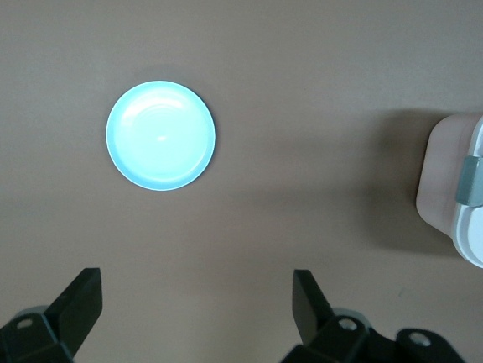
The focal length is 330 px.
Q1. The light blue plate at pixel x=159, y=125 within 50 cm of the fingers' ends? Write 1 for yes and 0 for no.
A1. 1

